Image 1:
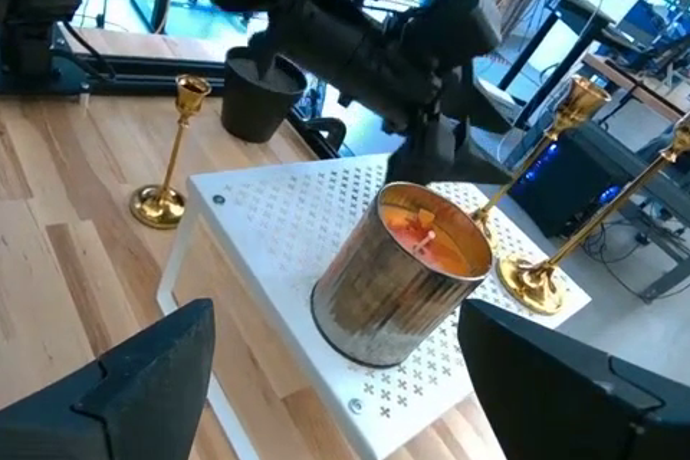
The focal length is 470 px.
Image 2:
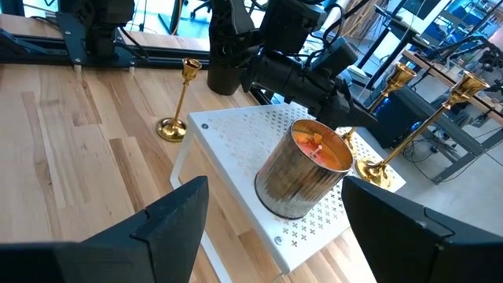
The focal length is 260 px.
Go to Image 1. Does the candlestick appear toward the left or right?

right

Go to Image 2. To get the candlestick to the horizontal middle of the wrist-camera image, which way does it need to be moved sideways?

right

